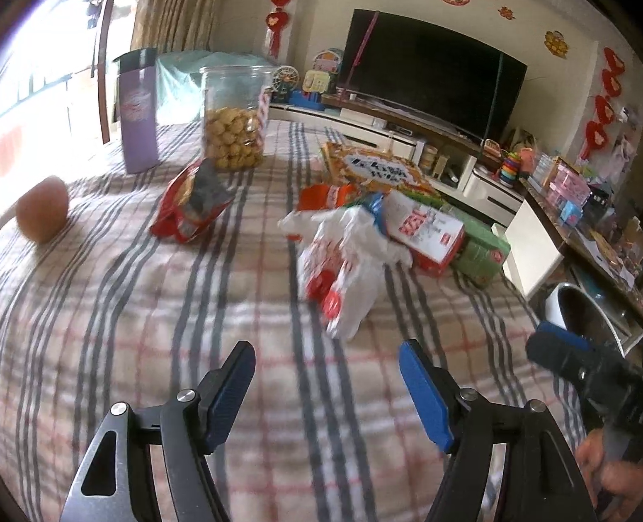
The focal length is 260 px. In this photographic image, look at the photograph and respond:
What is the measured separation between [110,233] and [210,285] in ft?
0.48

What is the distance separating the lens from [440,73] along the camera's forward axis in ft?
3.83

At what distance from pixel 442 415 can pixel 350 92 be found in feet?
6.24

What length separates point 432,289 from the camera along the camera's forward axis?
0.20m

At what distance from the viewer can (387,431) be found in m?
0.12

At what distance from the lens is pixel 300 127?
19.65 inches

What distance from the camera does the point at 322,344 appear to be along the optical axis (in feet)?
0.51

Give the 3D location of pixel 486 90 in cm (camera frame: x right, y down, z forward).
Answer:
(101.2, -109.7, 107.1)

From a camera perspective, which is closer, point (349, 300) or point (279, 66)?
point (349, 300)

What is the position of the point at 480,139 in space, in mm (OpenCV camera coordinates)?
(1021, -811, 1288)

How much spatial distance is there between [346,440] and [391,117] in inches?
66.41

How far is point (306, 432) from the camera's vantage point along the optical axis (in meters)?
0.12

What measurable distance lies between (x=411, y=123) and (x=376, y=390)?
5.355 ft

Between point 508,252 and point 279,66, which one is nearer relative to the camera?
point 508,252

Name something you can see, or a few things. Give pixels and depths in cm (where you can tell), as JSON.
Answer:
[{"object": "green box", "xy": [481, 251], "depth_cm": 21.1}, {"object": "purple tumbler", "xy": [137, 119], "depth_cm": 24.7}, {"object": "red-and-white carton", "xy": [427, 239], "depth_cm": 20.3}, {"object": "crumpled white-and-red plastic bag", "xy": [344, 264], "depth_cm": 14.8}, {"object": "apple", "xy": [42, 210]}, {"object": "red snack packet", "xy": [191, 206], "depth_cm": 18.0}]

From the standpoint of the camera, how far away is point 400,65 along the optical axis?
1.25 metres

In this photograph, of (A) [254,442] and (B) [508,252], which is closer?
(A) [254,442]

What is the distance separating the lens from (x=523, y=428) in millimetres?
47
